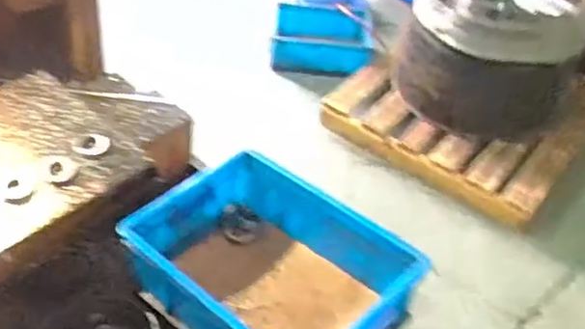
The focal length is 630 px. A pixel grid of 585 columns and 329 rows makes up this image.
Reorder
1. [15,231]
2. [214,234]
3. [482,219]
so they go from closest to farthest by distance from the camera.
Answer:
[15,231]
[214,234]
[482,219]

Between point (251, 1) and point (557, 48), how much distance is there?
1.141 m

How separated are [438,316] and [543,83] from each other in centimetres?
91.5

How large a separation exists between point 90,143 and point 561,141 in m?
1.721

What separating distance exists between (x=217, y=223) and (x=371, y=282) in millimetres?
258

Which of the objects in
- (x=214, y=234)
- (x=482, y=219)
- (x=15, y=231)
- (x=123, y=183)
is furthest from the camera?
(x=482, y=219)

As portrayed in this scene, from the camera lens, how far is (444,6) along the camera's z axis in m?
2.098

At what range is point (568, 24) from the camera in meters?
2.209

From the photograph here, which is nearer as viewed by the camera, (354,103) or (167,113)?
(167,113)

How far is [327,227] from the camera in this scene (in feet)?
3.088

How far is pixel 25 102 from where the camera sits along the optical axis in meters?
1.005

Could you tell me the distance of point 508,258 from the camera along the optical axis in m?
1.975

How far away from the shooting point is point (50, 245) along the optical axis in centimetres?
87.0

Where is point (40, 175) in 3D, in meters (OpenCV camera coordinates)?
(-0.364, 0.014, 0.879)

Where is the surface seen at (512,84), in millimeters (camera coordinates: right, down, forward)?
(794, -286, 2531)

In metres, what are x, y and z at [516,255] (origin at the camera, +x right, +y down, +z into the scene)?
(0.646, 0.271, 1.962)

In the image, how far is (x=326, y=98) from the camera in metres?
2.253

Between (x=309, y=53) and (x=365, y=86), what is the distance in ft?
1.054

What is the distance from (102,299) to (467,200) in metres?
1.308

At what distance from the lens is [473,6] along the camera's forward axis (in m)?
2.062

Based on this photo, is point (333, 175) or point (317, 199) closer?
point (317, 199)

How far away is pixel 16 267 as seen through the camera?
83.0cm

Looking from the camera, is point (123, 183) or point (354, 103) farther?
point (354, 103)
